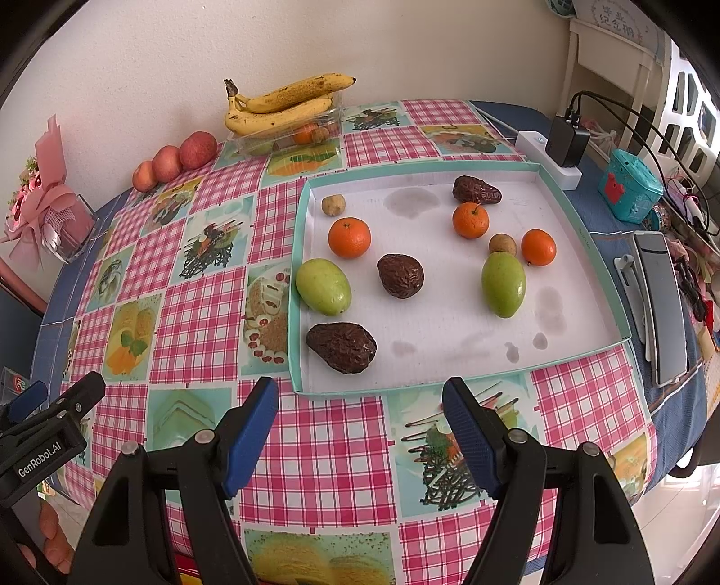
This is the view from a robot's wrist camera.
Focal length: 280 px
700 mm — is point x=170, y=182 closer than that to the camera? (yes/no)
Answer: Yes.
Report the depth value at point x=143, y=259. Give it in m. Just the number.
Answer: 0.331
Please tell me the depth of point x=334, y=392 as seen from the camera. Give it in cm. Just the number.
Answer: 19.9
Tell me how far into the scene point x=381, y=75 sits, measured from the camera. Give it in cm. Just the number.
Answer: 39.1
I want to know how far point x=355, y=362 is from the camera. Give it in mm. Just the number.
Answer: 189
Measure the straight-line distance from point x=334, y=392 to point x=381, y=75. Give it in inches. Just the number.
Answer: 21.7
